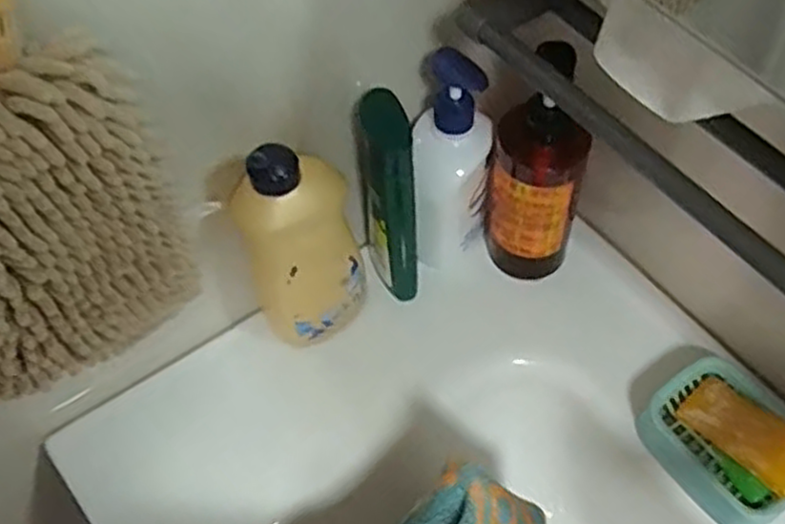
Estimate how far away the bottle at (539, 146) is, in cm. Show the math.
Opposite edges: (566, 41), (510, 276)
Physical size ≈ 19.1 cm
Size in the image = sqrt((566 - 510)^2 + (276 - 41)^2) = 242 px
Focal length ≈ 740 px
Distance from the camera = focal length * physical size / size in the image = 740 * 19.1 / 242 = 58.4 cm
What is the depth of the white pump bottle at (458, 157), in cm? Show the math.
Opposite edges: (449, 46), (449, 268)
Physical size ≈ 17.3 cm
Size in the image = 268 - 46 = 222 px
Distance from the camera = focal length * physical size / size in the image = 740 * 17.3 / 222 = 57.7 cm
